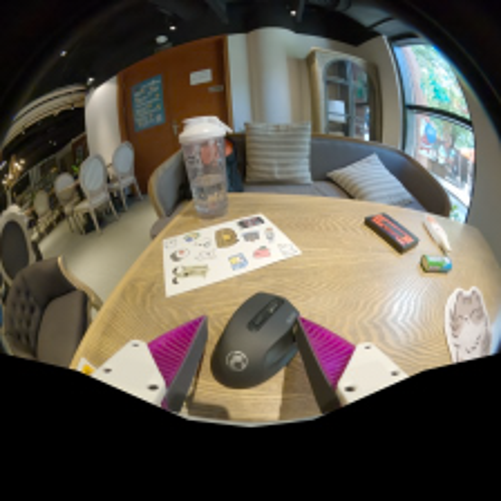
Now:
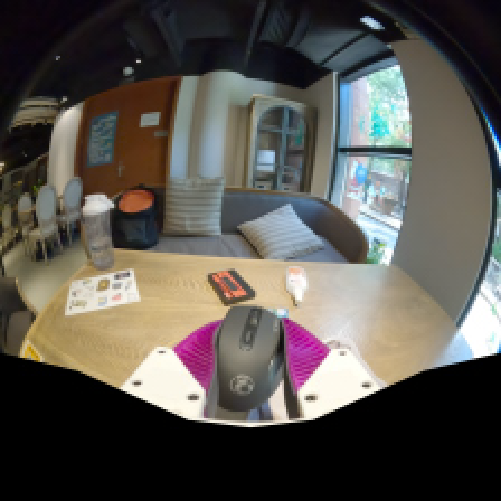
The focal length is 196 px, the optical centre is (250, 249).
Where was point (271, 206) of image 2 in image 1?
[358, 155]
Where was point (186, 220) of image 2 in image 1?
[274, 166]
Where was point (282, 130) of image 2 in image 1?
[348, 82]
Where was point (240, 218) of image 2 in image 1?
[328, 165]
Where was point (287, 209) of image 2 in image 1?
[374, 159]
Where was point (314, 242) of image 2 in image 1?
[404, 195]
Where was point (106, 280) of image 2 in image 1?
[227, 231]
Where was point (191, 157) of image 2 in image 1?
[254, 108]
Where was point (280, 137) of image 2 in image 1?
[347, 88]
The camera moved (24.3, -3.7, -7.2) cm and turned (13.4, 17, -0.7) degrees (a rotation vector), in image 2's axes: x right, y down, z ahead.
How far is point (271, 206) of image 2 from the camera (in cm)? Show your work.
In image 1: (358, 155)
Lens distortion: too large to triangulate
Depth ~ 148.7 cm
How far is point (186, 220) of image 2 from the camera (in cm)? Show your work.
In image 1: (274, 166)
Lens distortion: too large to triangulate
Depth ~ 132.3 cm
